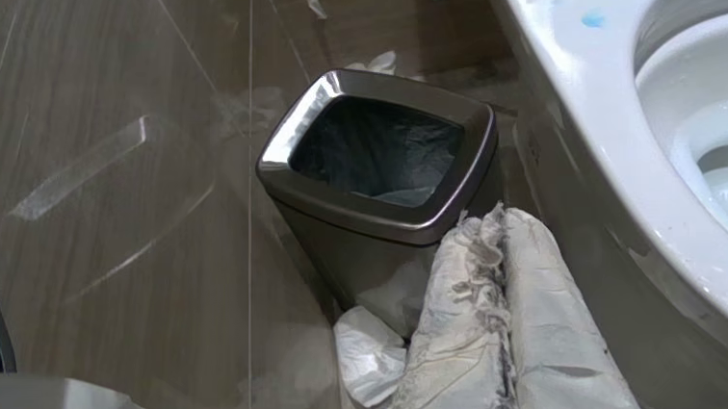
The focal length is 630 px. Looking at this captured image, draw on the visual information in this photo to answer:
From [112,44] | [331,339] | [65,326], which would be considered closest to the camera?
[65,326]

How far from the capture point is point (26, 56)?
372 millimetres

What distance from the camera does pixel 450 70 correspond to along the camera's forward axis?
1.138 m

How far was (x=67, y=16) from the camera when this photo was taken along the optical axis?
1.408 ft

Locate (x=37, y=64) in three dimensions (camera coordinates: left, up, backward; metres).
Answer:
(0.179, 0.076, -0.380)

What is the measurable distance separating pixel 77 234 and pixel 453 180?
362 mm

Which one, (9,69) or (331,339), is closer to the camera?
(9,69)

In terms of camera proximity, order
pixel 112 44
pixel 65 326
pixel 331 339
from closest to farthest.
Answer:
pixel 65 326, pixel 112 44, pixel 331 339

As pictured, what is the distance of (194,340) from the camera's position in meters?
0.462

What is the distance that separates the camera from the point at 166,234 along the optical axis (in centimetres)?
47.0

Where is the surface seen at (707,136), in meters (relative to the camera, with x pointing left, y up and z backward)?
(-0.334, 0.067, -0.583)

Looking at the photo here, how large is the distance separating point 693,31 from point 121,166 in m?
0.469

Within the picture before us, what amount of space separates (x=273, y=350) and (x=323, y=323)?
0.670ft

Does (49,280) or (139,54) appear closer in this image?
(49,280)

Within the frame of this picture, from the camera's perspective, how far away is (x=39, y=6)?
401 millimetres

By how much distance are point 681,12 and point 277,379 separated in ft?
1.602

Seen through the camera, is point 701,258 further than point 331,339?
No

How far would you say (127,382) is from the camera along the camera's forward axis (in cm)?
36.4

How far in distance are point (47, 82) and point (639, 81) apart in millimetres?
417

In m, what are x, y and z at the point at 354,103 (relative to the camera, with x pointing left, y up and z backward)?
(0.007, 0.112, -0.729)

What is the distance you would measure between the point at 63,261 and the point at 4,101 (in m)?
0.084

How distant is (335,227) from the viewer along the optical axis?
0.640 m

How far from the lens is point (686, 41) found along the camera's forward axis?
0.523m
